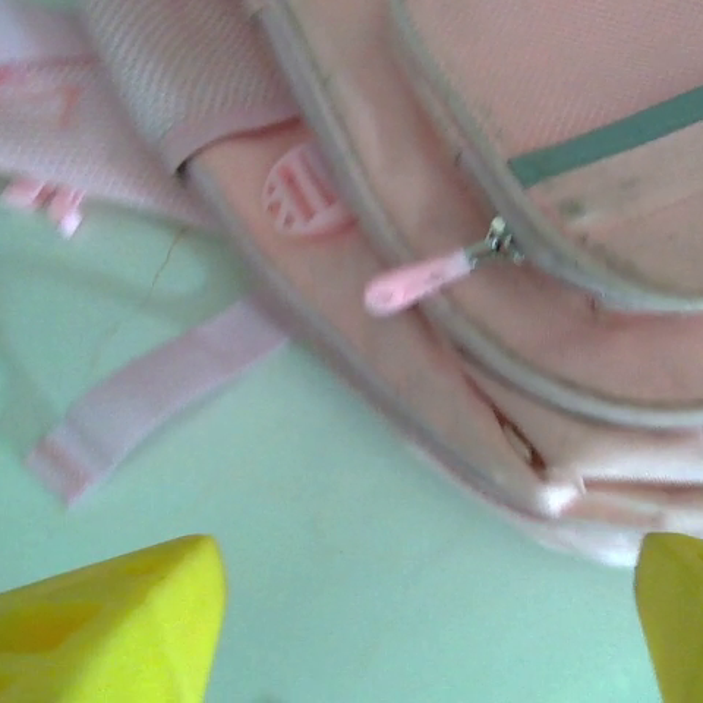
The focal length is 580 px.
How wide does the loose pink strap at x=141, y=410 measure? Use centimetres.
About 2.7 cm, judging by the image.
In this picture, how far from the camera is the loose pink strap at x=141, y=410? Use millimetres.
I'd estimate 217 mm.
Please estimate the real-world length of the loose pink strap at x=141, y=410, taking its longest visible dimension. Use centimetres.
That's around 9.9 cm.
